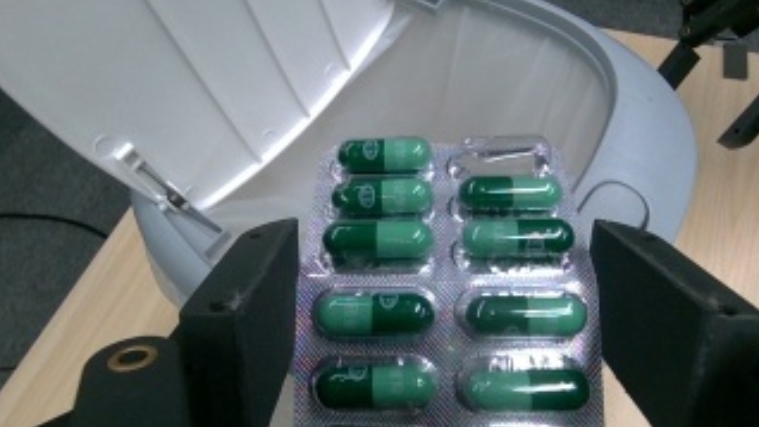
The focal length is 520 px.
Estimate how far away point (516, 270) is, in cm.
8.9
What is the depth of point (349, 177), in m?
0.103
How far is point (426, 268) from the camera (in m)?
0.090
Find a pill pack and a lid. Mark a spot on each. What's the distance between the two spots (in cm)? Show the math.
Pill pack: pixel (449, 359), depth ≈ 8.4 cm
Lid: pixel (175, 46), depth ≈ 18.2 cm
Difference across the image ≈ 12.1 cm
Depth difference = 18.2 - 8.4 = 9.8 cm
Distance = sqrt(difference across the image^2 + depth difference^2) = sqrt(12.1^2 + 9.8^2) = 15.6 cm
